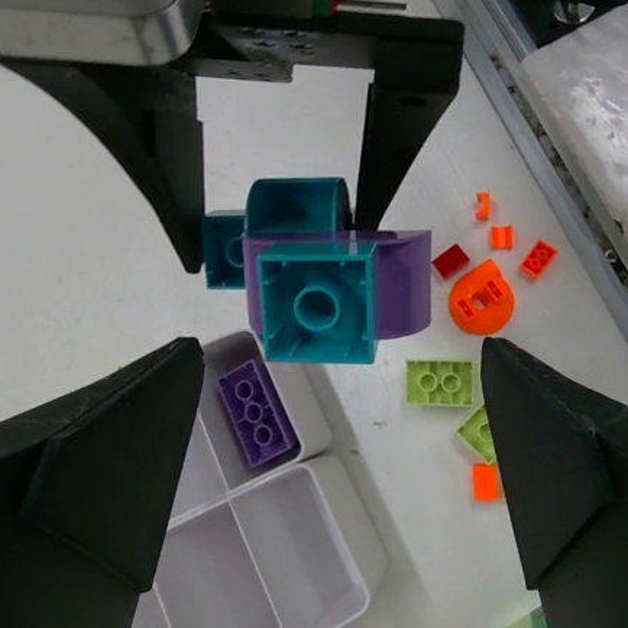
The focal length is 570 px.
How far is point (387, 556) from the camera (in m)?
0.401
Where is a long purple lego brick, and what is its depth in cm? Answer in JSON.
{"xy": [404, 252], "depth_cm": 17.1}
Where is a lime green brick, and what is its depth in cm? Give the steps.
Pixel: (436, 382)
Edges: (440, 361), (440, 405)
Apparent span = 405 − 361 = 44 px
True span ≈ 3.1 cm
Depth = focal length × true span ÷ apparent span = 570 × 3.1 ÷ 44 = 40.2 cm
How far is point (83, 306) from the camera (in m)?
0.495
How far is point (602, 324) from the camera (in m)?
0.392
